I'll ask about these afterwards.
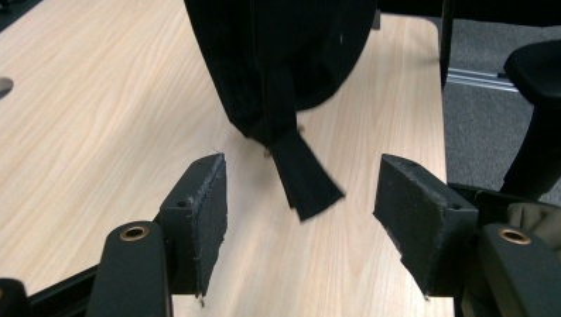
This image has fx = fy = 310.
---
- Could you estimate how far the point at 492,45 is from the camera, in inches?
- That's 57.6 in.
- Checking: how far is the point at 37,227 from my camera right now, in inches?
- The point at 37,227 sits about 10.3 in away.
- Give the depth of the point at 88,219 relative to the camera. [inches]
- It's 10.4 in away.
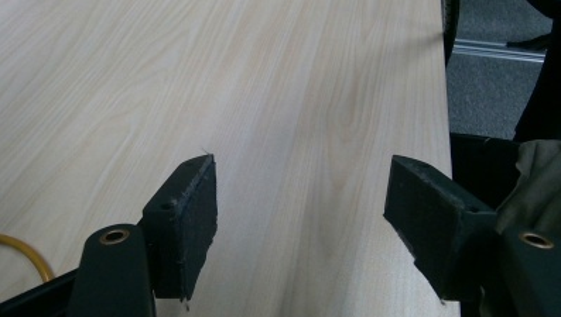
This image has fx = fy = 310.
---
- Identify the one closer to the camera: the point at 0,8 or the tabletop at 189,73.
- The tabletop at 189,73.
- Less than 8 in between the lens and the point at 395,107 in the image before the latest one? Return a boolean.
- false
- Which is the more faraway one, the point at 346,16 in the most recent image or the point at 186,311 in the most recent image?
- The point at 346,16 in the most recent image is the farther one.
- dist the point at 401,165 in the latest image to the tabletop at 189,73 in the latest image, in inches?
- About 8.7 in apart.
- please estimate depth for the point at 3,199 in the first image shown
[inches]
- Close to 10.9 in.
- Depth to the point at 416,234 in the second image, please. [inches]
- I'd say 3.4 in.
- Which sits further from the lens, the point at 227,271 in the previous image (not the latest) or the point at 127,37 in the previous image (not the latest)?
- the point at 127,37 in the previous image (not the latest)
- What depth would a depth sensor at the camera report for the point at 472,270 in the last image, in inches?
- 2.8 in, roughly.
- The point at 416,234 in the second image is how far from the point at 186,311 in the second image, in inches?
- Roughly 5.1 in in a straight line.
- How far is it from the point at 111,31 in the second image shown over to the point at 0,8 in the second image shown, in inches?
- About 6.3 in apart.
